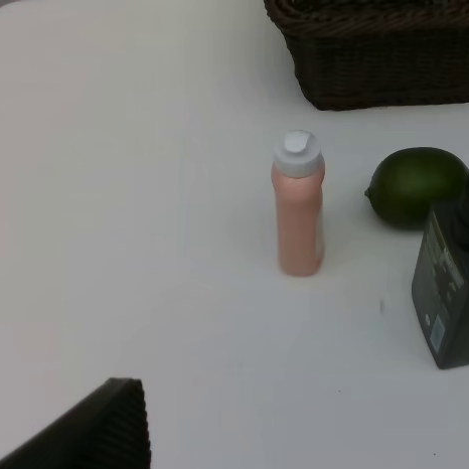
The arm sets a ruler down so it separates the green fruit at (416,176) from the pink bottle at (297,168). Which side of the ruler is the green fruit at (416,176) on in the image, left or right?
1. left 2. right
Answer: 2
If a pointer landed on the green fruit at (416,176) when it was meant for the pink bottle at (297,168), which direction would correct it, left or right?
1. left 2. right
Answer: 1
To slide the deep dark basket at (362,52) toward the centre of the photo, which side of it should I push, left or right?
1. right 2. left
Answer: 1
